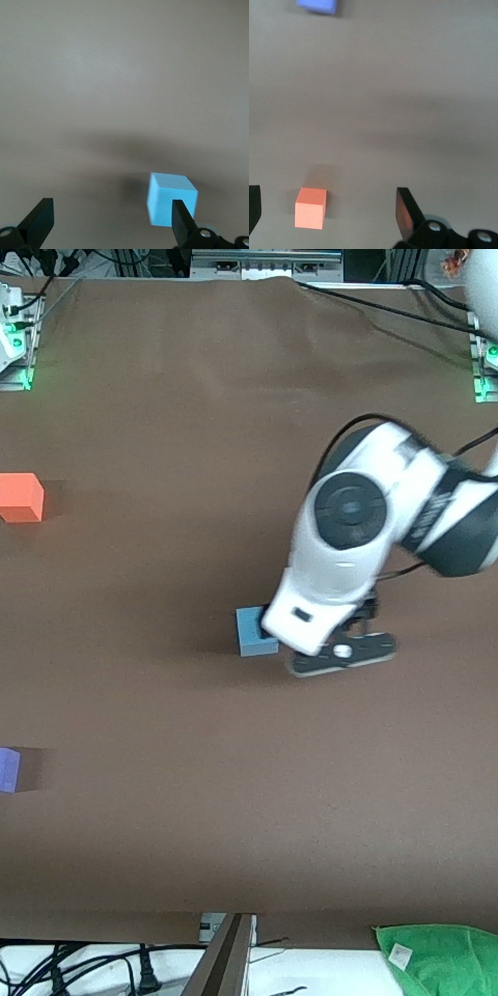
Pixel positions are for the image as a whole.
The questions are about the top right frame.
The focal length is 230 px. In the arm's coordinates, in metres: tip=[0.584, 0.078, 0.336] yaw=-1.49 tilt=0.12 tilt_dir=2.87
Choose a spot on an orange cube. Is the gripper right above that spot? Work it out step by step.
Orange cube: pixel (311, 207)
Where the gripper would land: (345, 100)
Error right in the image ≈ -0.075 m
Error up in the image ≈ -0.226 m
Image right, in the arm's axes = (cos(yaw), sin(yaw)) = (cos(-1.49), sin(-1.49)) = (0.081, -0.997)
Image up, in the arm's axes = (-sin(yaw), cos(yaw)) = (0.997, 0.081)
Move = error right * image right + error up * image up = -0.075 * (0.081, -0.997) + (-0.226) * (0.997, 0.081) = (-0.231, 0.056) m
Goal = tip + move = (0.584, 0.078) + (-0.231, 0.056) = (0.353, 0.134) m
Distance to move = sqrt((-0.231)^2 + 0.056^2) = 0.238 m
Lined up (within 0.02 m)? 0.238 >= 0.02, so no
